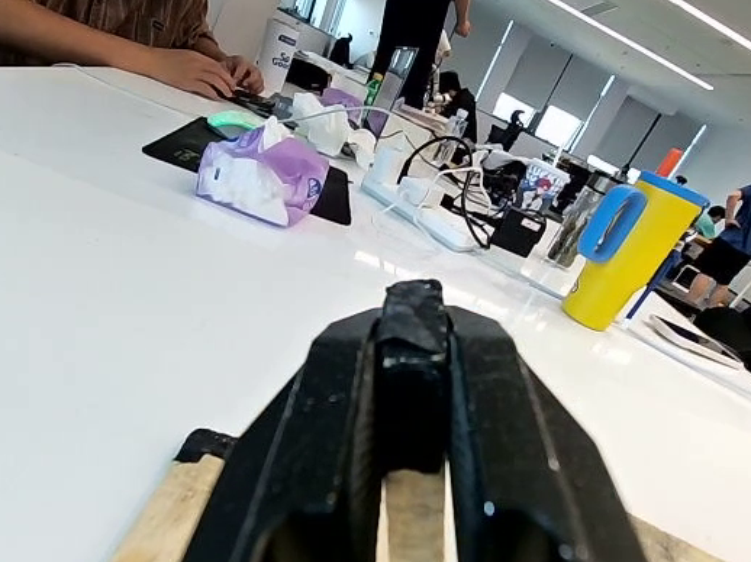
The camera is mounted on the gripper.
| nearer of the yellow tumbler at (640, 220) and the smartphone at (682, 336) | The yellow tumbler |
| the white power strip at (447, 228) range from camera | 65.5 cm |
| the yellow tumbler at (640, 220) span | 20.4 cm |
